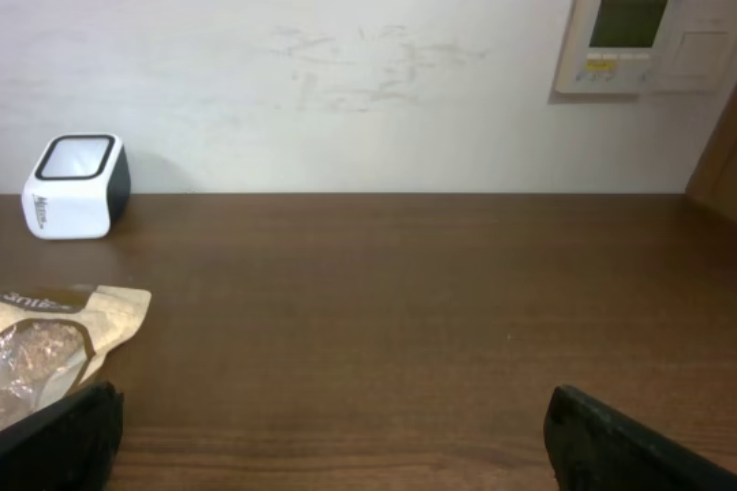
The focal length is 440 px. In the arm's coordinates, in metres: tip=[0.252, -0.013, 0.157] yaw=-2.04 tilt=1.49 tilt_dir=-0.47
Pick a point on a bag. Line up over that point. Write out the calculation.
Bag: at (10, 356)
Spot straight below the gripper: below the image
Error right in the image ≈ -0.216 m
Error up in the image ≈ 0.152 m
Image right, in the arm's axes = (cos(yaw), sin(yaw)) = (cos(-2.04), sin(-2.04)) = (-0.452, -0.892)
Image up, in the arm's axes = (-sin(yaw), cos(yaw)) = (0.892, -0.452)
Move = error right × image right + error up × image up = -0.216 × (-0.452, -0.892) + 0.152 × (0.892, -0.452) = (0.233, 0.124) m
Target = tip + move = (0.252, -0.013) + (0.233, 0.124) = (0.485, 0.111) m
Length of the move = √(0.233² + 0.124²) = 0.264 m
Lined up before the move (within 0.02 m)? 0.264 ≥ 0.02, so no
